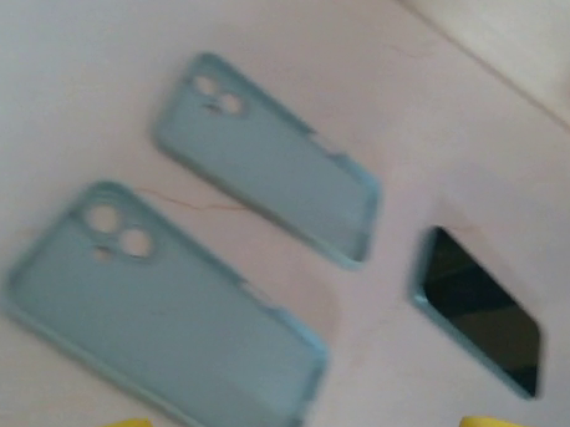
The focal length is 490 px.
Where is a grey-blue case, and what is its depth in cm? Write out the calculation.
Pixel: (161, 316)
Endpoints: (43, 235), (306, 410)
Span in the image = √((306 − 43)² + (410 − 235)²) = 316 px
Physical span ≈ 15.1 cm
Depth = focal length × physical span ÷ span in the image = 490 × 15.1 ÷ 316 = 23.4 cm
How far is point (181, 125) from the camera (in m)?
0.266
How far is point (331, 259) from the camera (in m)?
0.302
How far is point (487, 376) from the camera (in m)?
0.355
